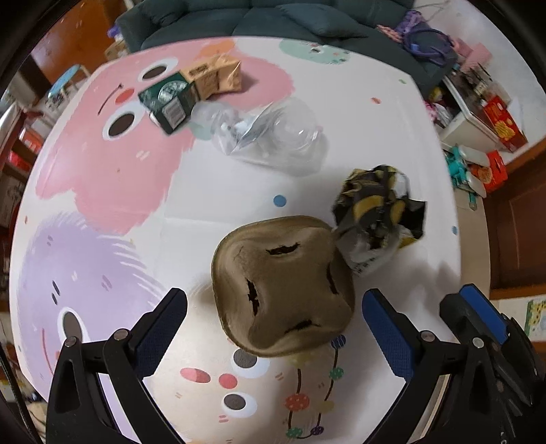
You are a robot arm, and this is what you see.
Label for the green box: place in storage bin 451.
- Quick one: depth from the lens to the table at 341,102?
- 8.0 in
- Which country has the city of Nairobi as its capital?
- Nairobi is the capital of Kenya.
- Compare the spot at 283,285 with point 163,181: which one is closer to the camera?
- The spot at 283,285
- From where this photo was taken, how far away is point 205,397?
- 4.9 in
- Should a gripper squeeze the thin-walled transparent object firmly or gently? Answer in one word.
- Gently
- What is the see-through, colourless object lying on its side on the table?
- A clear plastic bottle
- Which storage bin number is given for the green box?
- The green box goes in storage bin 451.
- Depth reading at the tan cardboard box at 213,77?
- 6.5 in
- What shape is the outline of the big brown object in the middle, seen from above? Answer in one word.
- Octagon
